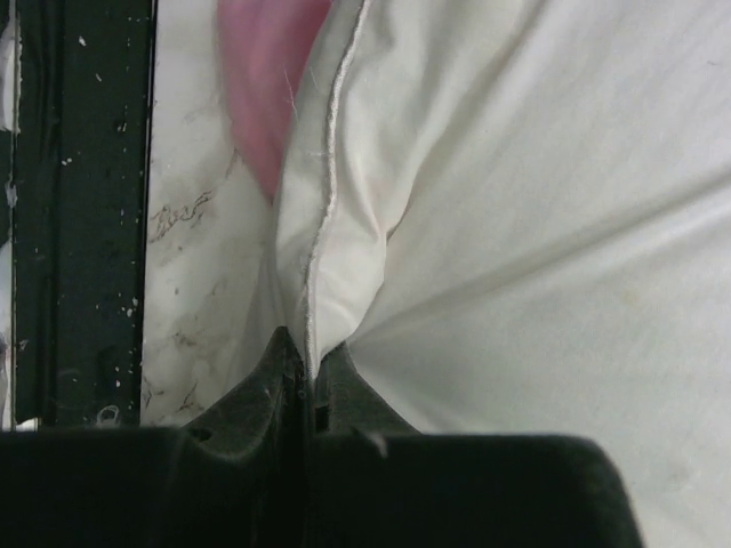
What's the length of the vector from the surface at [117, 154] to the surface at [126, 233]? (in cm) Leave out the unit.
4.1
the depth at the surface at [363, 85]? (in cm) Leave out the unit.
17.7
Find the distance between the surface at [53, 148] and the camera. (in cm) Leave out the unit.
23.8
From the camera, how far is the surface at [126, 233]? (in cm) Leave out the unit.
25.4
Could you work out the distance between the surface at [160, 385] and the surface at [215, 194]? (in cm) Leave out the unit.
11.0
Can you tell how far the surface at [160, 385] is from the camera? (in cm) Leave out the unit.
26.6
